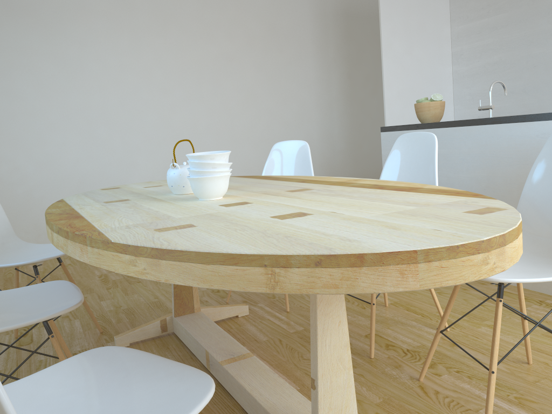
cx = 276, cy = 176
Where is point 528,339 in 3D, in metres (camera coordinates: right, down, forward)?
(0.93, 0.60, 1.76)

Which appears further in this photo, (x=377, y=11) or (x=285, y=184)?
(x=377, y=11)

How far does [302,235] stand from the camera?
2.97 ft

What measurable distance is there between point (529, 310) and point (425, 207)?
159 centimetres

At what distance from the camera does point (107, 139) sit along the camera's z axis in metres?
4.73

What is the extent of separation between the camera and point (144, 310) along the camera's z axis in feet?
8.89

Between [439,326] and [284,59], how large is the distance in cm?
445

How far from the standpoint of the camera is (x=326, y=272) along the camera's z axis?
29.9 inches

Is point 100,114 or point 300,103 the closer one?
point 100,114

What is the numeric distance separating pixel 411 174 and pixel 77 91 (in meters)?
3.53

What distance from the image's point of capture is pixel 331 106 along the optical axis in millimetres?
6008

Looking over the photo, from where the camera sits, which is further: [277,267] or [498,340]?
[498,340]

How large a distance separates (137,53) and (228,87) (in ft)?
3.42

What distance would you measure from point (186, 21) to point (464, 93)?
303 centimetres

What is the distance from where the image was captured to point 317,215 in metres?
1.13

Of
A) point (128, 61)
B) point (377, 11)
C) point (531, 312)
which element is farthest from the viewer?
point (377, 11)

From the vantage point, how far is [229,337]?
2.01m

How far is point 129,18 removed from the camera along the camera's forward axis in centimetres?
479

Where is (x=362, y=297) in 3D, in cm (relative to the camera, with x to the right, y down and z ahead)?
(48, 67, 266)

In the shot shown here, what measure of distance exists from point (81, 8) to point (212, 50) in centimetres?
136

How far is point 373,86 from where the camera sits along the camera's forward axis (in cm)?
632

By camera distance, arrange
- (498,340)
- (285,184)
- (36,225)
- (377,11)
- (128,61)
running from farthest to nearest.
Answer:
(377,11) > (128,61) > (36,225) > (285,184) > (498,340)

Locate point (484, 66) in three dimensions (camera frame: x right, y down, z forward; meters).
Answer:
(2.08, -1.10, 4.75)
